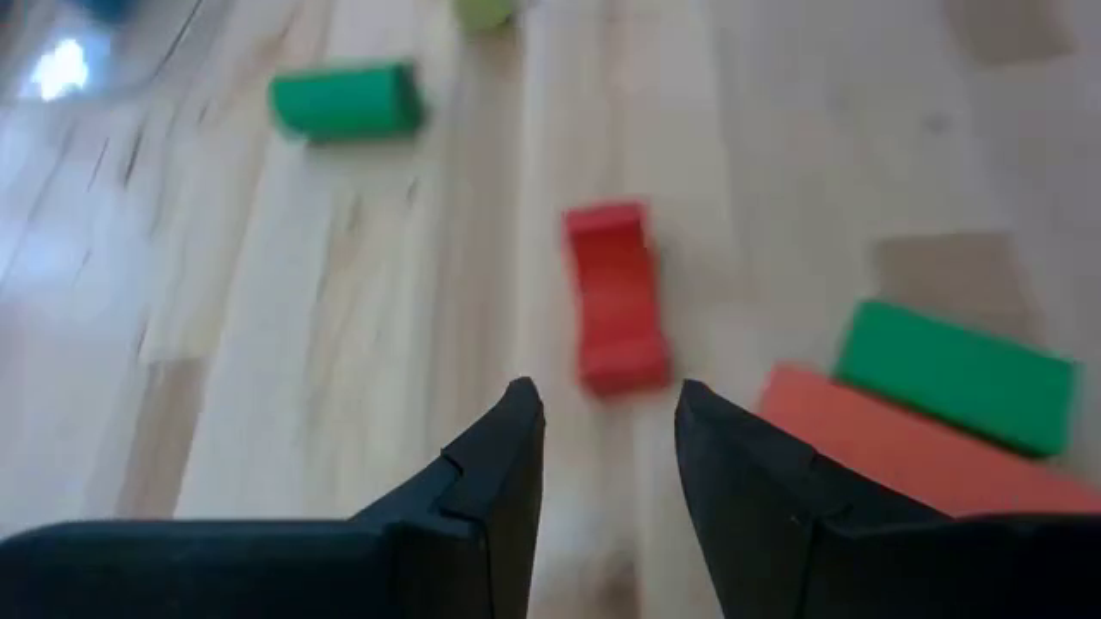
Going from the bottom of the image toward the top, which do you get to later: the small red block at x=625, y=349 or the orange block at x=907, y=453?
the small red block
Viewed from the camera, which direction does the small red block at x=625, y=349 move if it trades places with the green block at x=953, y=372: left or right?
right
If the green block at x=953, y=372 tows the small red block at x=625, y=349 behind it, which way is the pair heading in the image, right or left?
right
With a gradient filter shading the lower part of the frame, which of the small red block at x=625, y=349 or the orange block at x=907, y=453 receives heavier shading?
the orange block
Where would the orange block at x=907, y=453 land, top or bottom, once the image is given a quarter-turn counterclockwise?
top
